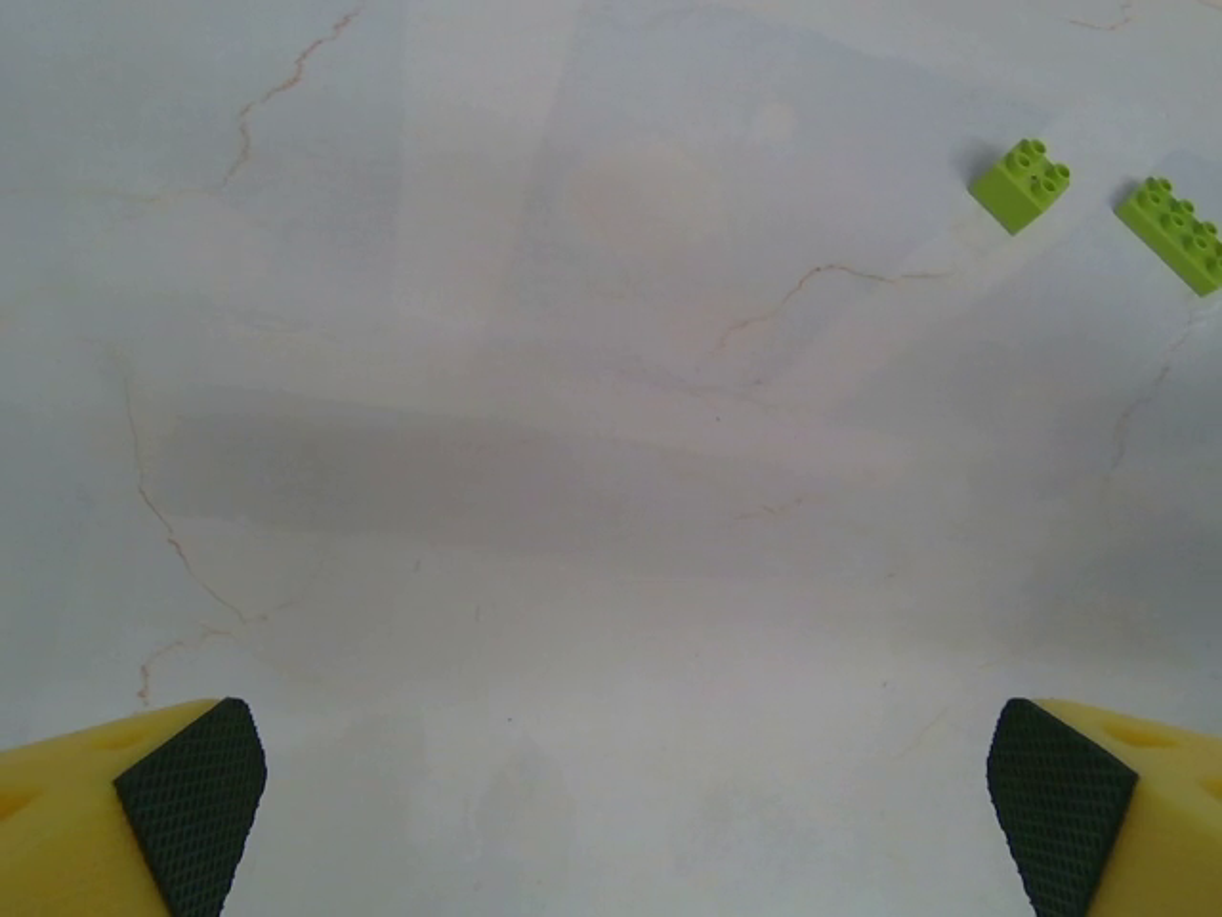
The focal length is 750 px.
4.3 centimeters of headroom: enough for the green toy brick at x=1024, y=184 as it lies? Yes.
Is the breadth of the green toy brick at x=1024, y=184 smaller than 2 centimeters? No.
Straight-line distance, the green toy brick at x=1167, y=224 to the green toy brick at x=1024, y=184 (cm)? 9.8
